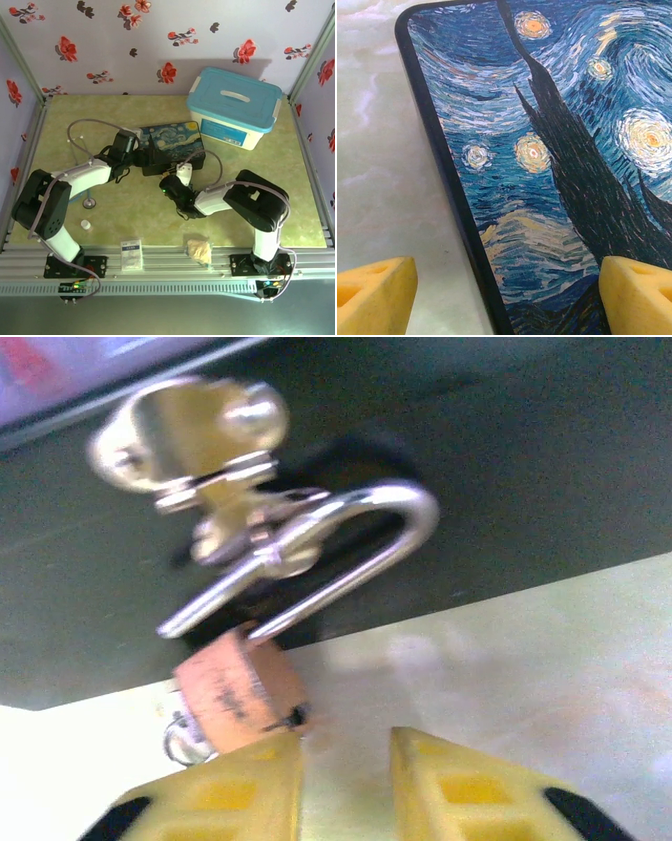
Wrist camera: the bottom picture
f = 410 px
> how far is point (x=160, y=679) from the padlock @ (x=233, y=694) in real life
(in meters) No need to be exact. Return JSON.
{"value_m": 0.05}
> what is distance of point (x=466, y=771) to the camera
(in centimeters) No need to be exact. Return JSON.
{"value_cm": 7}
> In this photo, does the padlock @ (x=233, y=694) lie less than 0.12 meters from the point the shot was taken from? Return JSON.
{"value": true}
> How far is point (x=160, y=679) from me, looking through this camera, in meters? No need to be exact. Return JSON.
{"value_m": 0.12}
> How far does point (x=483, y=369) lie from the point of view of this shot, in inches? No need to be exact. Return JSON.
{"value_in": 2}
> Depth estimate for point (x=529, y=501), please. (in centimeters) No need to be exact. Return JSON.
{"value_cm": 7}
